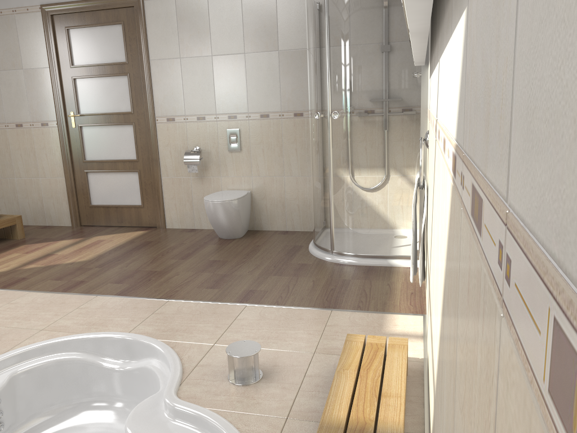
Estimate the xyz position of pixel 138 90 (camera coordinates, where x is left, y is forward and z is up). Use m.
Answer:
(1.39, 4.64, 1.17)

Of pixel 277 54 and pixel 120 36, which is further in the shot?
pixel 120 36

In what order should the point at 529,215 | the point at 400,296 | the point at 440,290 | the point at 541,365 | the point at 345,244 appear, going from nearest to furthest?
the point at 541,365
the point at 529,215
the point at 440,290
the point at 400,296
the point at 345,244

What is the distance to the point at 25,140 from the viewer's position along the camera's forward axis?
5.05m

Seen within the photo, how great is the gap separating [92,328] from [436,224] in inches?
80.9

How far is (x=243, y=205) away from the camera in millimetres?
4279

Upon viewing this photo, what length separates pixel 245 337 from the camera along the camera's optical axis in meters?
2.50

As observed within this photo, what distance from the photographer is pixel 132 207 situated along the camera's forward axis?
4.93 metres

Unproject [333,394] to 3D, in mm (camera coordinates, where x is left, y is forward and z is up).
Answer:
(-158, 1736, -620)

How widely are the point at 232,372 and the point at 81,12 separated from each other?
3.94 m

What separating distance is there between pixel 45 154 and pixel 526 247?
5.47 meters

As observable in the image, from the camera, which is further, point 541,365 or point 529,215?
point 529,215

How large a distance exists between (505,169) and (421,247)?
8.37 ft

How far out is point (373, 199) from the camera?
11.2 feet

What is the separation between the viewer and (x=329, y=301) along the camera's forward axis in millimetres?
2910

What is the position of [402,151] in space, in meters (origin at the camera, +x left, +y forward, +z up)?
(-0.75, 3.31, 0.43)

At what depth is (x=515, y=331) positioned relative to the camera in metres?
0.25

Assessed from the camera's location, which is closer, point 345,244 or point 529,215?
point 529,215

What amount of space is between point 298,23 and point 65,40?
2256 mm

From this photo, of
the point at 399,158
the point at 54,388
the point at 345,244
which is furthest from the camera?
the point at 345,244

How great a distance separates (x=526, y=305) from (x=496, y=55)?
0.60ft

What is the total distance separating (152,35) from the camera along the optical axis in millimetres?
4467

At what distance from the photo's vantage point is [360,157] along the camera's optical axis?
3.38 m
